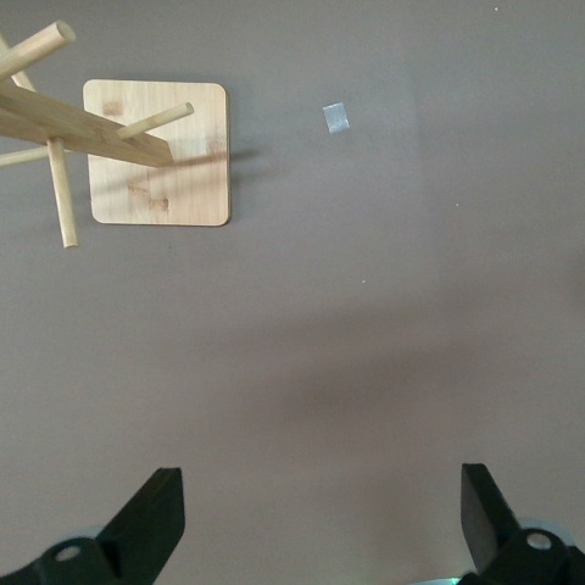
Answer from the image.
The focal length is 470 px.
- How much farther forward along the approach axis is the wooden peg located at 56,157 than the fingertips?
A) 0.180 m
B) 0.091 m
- A
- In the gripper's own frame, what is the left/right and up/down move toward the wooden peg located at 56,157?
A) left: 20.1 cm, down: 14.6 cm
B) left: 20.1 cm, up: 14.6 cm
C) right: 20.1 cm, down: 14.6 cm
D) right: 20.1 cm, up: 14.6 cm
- B
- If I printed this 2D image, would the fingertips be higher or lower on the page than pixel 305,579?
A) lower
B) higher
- B
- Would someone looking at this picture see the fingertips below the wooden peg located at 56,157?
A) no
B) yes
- B
